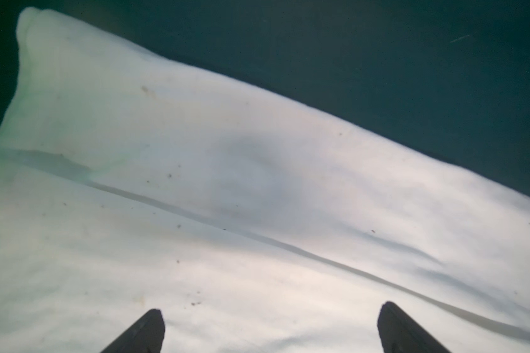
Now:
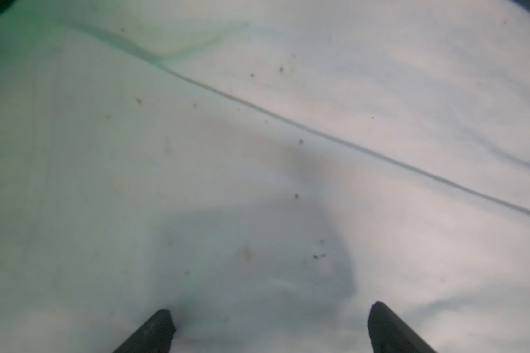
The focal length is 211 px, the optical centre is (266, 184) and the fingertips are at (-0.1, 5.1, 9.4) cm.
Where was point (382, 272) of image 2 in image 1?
[245, 315]
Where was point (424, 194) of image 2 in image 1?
[272, 256]
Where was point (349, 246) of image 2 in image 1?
[216, 298]
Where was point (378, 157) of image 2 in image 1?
[239, 234]
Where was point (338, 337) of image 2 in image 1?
out of view
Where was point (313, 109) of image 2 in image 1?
[193, 201]
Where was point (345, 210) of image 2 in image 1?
[213, 272]
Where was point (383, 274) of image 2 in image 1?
[245, 317]
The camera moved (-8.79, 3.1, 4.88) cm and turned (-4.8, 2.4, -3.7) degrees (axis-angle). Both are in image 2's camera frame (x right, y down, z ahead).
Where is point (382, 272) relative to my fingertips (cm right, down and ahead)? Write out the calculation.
Same point in image 1: (245, 315)
Lens distortion: small
With the camera's turn undone = (245, 315) rotated by (4.8, -2.4, 3.7) degrees = (230, 291)
Parallax in x = 230 − 382 = -152 px
Pixels from centre = 230 − 266 = -36 px
Depth = (focal length × move right − pixels from centre × move ahead) / parallax = (211 × (-8.79) − (-36) × 4.88) / (-152) = (-1854.69 − (-175.68)) / (-152) = -1679.01 / (-152) = 11.0 cm
Right of the camera ≈ 6.1 cm
Down from the camera ≈ 4.3 cm
From the fingertips = (right, down, depth) − fingertips = (6.1, 4.3, 11.0) − (-0.1, 5.1, 9.4) = (6.2, -0.8, 1.6) cm
If I closed now, would that point be between the fingertips? no
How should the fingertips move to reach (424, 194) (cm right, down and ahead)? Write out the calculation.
Same point in image 1: (272, 256)
Lens distortion: small
With the camera's turn undone = (272, 256) rotated by (4.8, -2.4, 3.7) degrees = (259, 237)
Parallax in x = 259 − 424 = -165 px
Pixels from centre = 259 − 266 = -7 px
Depth = (focal length × move right − pixels from centre × move ahead) / parallax = (211 × (-8.79) − (-7) × 4.88) / (-165) = (-1854.69 − (-34.16)) / (-165) = -1820.53 / (-165) = 11.0 cm
Right of the camera = (x − centre x) × depth / focal length = (424 − 266) × 11.0 / 211 = 8.2 cm
Down from the camera = (y − centre y) × depth / focal length = (194 − 184) × 11.0 / 211 = 0.5 cm
From the fingertips = (right, down, depth) − fingertips = (8.2, 0.5, 11.0) − (-0.1, 5.1, 9.4) = (8.3, -4.6, 1.6) cm
If I closed now, would that point be between the fingertips? no
